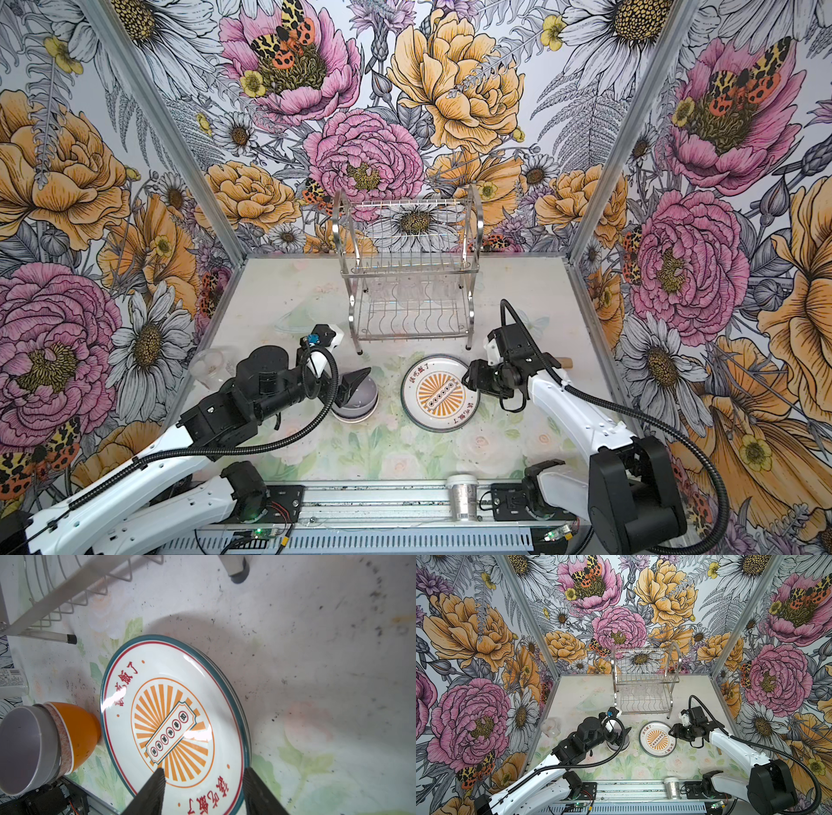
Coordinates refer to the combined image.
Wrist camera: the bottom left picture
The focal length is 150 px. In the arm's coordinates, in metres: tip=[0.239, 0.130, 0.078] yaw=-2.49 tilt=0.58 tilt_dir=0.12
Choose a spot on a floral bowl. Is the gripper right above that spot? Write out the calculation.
Floral bowl: pixel (65, 735)
Where the gripper would land: (224, 745)
Gap right in the picture ≈ -0.230 m
Gap up in the picture ≈ -0.028 m (measured in the arm's xy plane; from this camera angle, the point appears above the landing spot)
Picture right, in the arm's axes = (cos(yaw), sin(yaw)) = (cos(-2.49), sin(-2.49)) = (-0.795, -0.606)
Picture up, in the arm's axes = (-sin(yaw), cos(yaw)) = (0.606, -0.795)
Move = gap right * picture right + gap up * picture up = -0.230 * (-0.795, -0.606) + (-0.028) * (0.606, -0.795) = (0.166, 0.162) m
Goal = tip + move = (0.239, 0.130) + (0.166, 0.162) = (0.405, 0.292) m
Length of the move = sqrt(0.166^2 + 0.162^2) = 0.232 m
Lined up (within 0.02 m)? 0.232 >= 0.02, so no
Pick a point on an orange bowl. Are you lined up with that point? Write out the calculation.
Orange bowl: pixel (83, 730)
Where the gripper would land: (224, 745)
Gap right in the picture ≈ -0.237 m
Gap up in the picture ≈ -0.033 m (measured in the arm's xy plane; from this camera angle, the point appears above the landing spot)
Picture right, in the arm's axes = (cos(yaw), sin(yaw)) = (cos(-2.49), sin(-2.49)) = (-0.795, -0.606)
Picture up, in the arm's axes = (-sin(yaw), cos(yaw)) = (0.606, -0.795)
Move = gap right * picture right + gap up * picture up = -0.237 * (-0.795, -0.606) + (-0.033) * (0.606, -0.795) = (0.168, 0.170) m
Goal = tip + move = (0.239, 0.130) + (0.168, 0.170) = (0.407, 0.300) m
Length of the move = sqrt(0.168^2 + 0.170^2) = 0.239 m
Lined up (within 0.02 m)? 0.239 >= 0.02, so no
